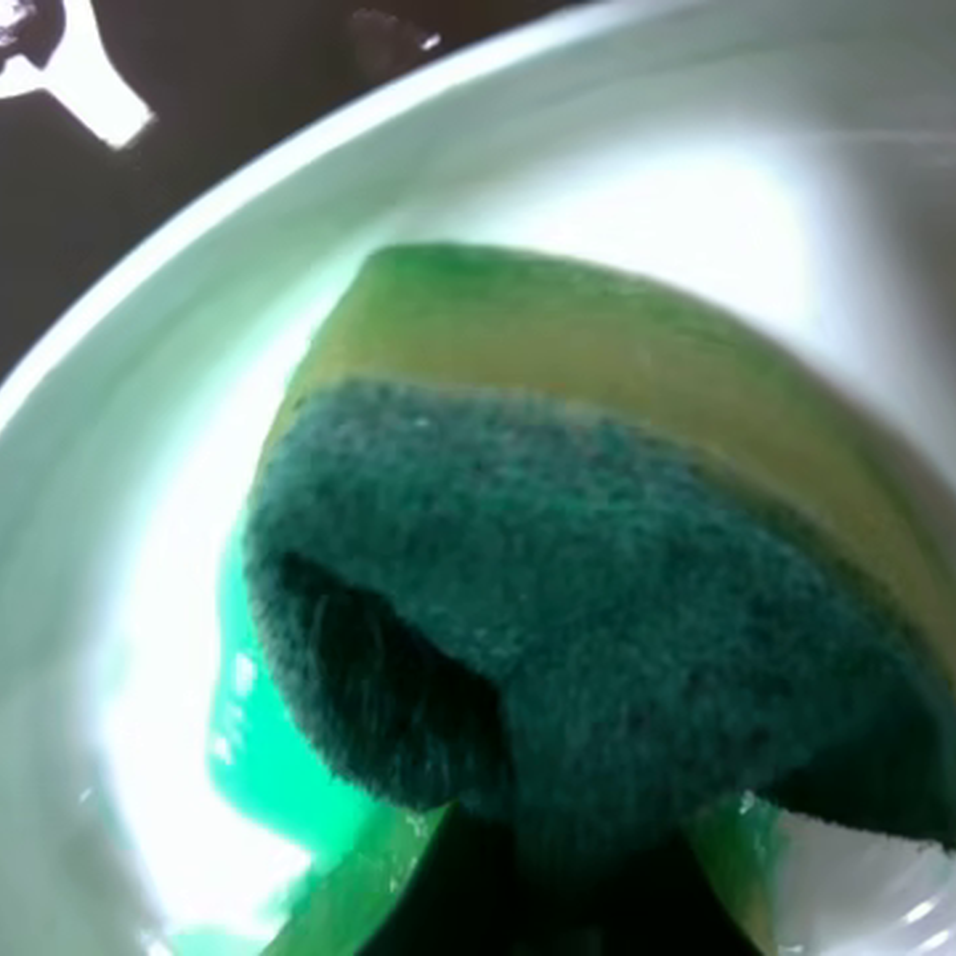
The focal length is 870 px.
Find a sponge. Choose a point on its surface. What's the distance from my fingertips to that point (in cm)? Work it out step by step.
Where the fingertips would meet: pixel (559, 785), depth ≈ 9.5 cm
Sponge: pixel (614, 620), depth ≈ 7.0 cm
Ahead = object depth - fingertip depth = 7.0 - 9.5 = -2.5 cm
Right of the fingertips ≈ 0.5 cm
Down from the fingertips ≈ -2.2 cm
Total distance = √(ahead² + right² + down²) = √((-2.5)² + 0.5² + (-2.2)²) = 3.4 cm
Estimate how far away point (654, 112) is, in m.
0.068
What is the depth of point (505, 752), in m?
0.077
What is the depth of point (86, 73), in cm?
6.8
